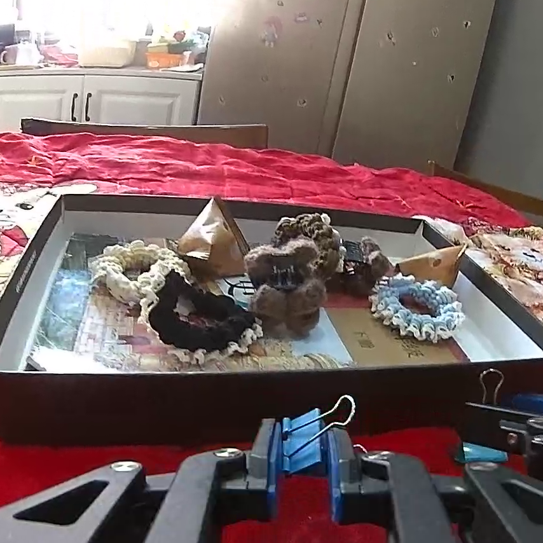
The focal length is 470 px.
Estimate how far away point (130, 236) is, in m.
0.348
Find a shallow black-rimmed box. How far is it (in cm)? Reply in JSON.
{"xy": [27, 406], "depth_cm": 16.8}
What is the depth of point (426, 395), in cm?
22.4
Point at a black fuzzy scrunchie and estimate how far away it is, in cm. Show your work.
Pixel: (231, 320)
Edges: (157, 302), (239, 340)
Size in pixels = sqrt((239 - 157)^2 + (340 - 302)^2) = 90 px
True size: about 4.8 cm
Distance from the camera = focal length * true size / size in pixels = 470 * 4.8 / 90 = 25.1 cm
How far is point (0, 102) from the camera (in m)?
1.446
